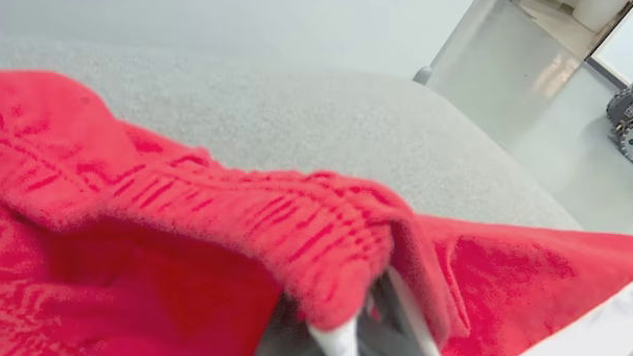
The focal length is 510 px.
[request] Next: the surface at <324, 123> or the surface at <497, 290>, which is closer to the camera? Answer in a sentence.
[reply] Pretty sure it's the surface at <497, 290>.
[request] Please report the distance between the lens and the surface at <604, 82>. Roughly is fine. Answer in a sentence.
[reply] It's 3.81 m away.
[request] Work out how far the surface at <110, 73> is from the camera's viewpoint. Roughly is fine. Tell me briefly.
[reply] 0.34 m.
